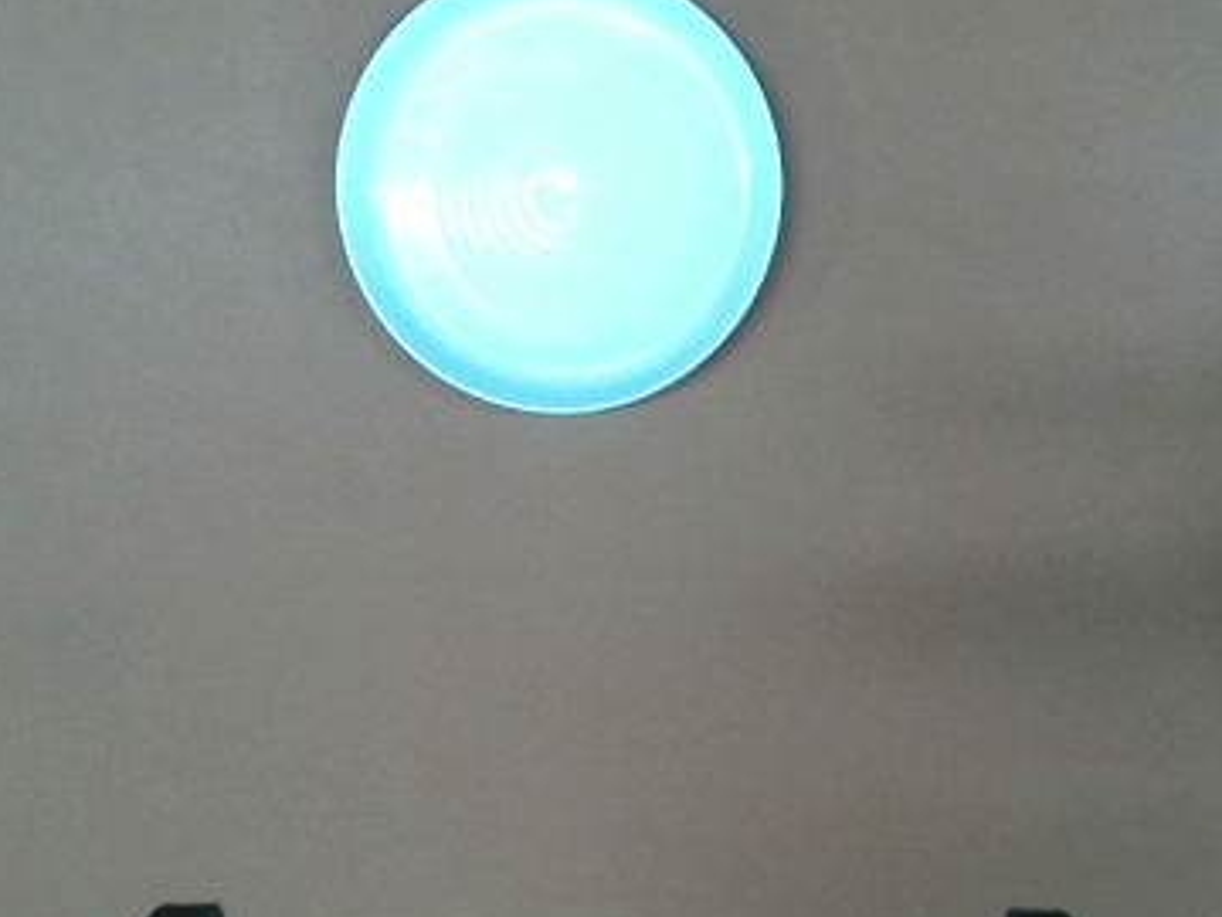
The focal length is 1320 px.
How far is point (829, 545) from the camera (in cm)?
58.3
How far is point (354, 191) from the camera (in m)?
0.553
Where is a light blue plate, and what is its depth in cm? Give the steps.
Pixel: (561, 164)
Edges: (337, 185), (779, 185)
Size in pixels = 779 - 337 = 442 px
Physical size ≈ 18.5 cm
Distance from the camera = focal length * physical size / size in pixels = 1320 * 18.5 / 442 = 55.2 cm
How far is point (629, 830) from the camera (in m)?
0.605
